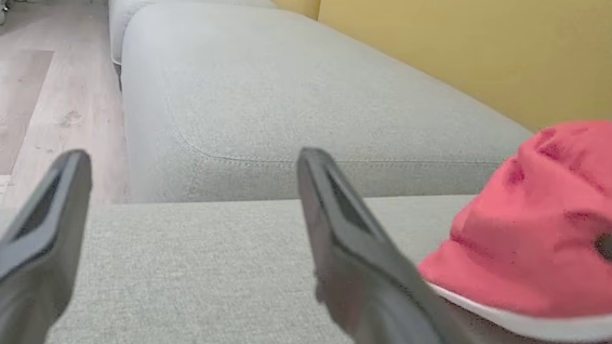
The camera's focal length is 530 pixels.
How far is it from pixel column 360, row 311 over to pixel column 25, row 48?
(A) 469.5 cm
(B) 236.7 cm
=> (B)
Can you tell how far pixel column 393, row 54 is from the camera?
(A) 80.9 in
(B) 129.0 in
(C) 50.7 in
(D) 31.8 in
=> (C)
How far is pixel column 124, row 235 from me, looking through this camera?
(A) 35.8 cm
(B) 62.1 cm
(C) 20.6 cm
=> (A)
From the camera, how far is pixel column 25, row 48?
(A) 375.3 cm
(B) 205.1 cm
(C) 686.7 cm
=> (B)
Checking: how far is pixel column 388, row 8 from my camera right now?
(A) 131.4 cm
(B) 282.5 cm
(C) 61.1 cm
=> (A)
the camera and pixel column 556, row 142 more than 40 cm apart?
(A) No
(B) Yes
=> (A)
